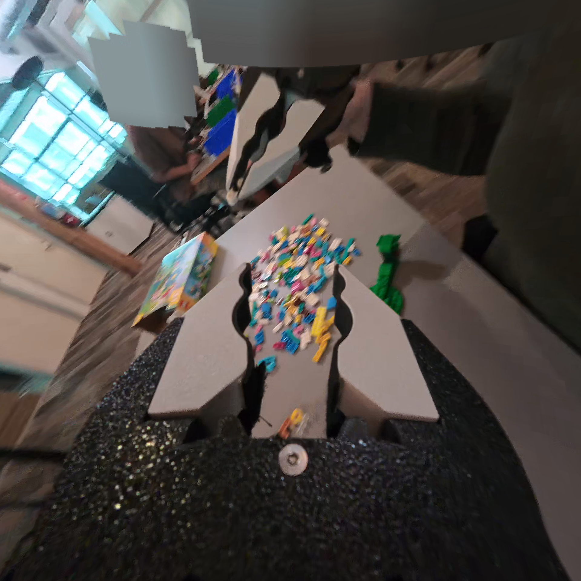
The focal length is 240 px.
Please report the distance between the lens and point (273, 166).
0.21 meters
What's the depth to point (19, 3)?
3.22 meters
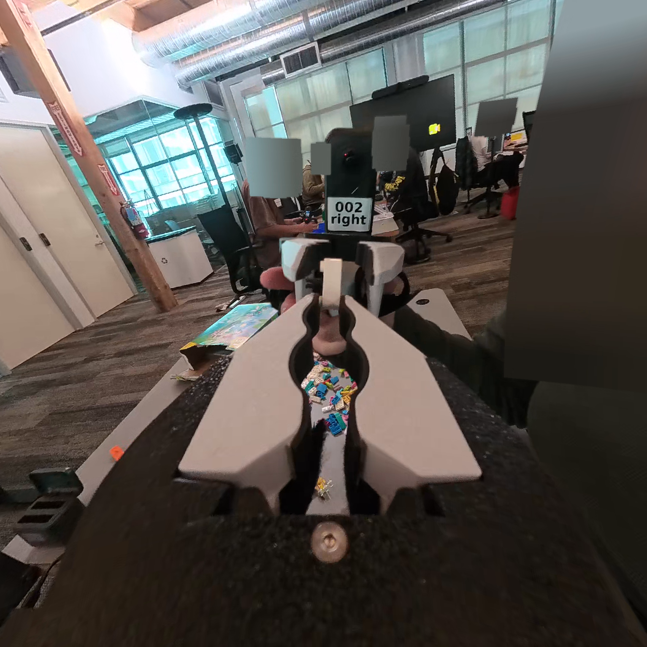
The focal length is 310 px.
Please report the distance between the lens and point (93, 167).
3.09 meters
What's the depth to point (191, 263)?
4.51 meters
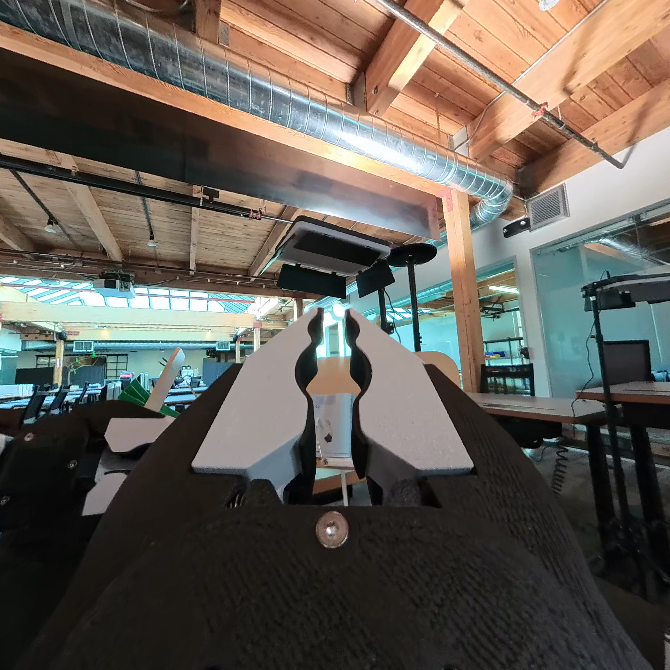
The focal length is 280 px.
Please report the distance between the lens and point (367, 80).
2.28 meters
What's the depth to point (293, 162)?
2.33 meters
